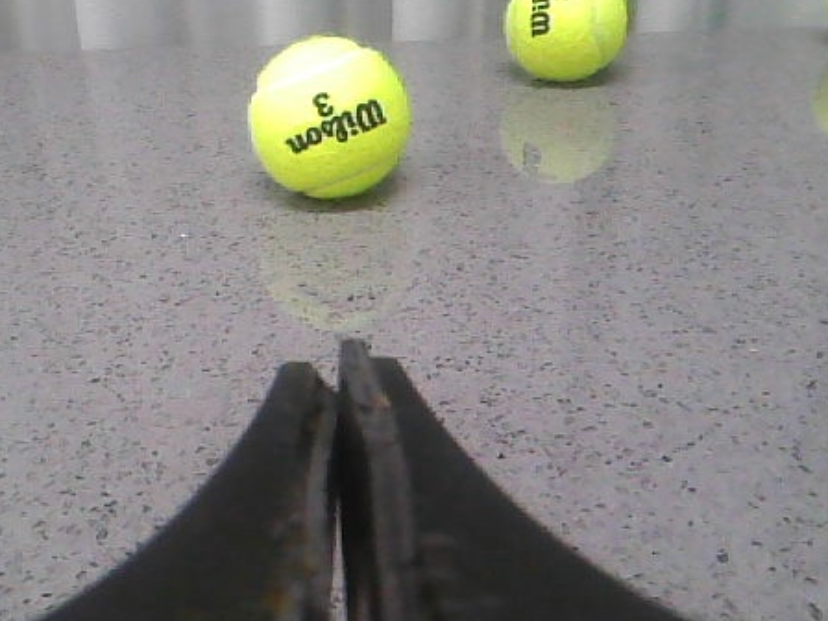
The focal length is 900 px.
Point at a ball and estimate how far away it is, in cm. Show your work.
Pixel: (568, 10)
Opposite edges: (505, 21), (627, 21)
Apparent size = 627 - 505 = 122 px
Physical size ≈ 6.7 cm
Distance from the camera = focal length × physical size / apparent size = 900 × 6.7 / 122 = 49.4 cm
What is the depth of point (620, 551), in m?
0.204
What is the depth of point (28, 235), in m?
0.372
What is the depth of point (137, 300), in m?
0.318
